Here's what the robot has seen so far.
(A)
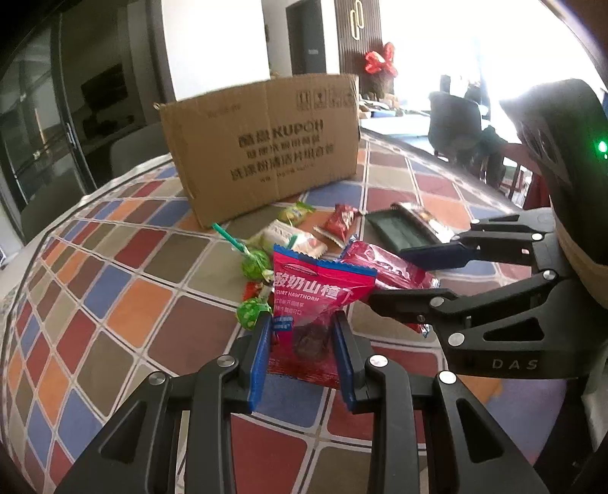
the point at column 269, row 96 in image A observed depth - 192 millimetres
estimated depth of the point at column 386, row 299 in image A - 129 millimetres
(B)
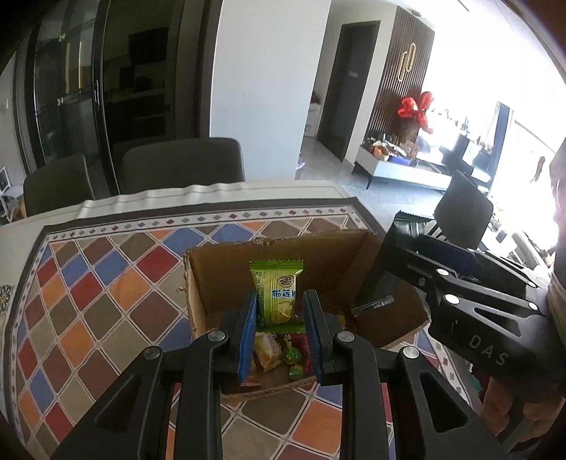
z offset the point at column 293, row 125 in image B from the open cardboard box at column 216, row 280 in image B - 992 millimetres
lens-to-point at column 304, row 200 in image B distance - 576 millimetres
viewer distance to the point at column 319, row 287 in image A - 113 millimetres
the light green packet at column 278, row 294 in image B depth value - 118 millimetres
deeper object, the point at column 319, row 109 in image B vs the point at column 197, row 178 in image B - the point at column 319, row 109 in image B
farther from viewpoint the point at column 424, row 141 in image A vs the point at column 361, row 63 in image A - the point at column 424, row 141 in image A
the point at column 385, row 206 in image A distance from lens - 268 millimetres
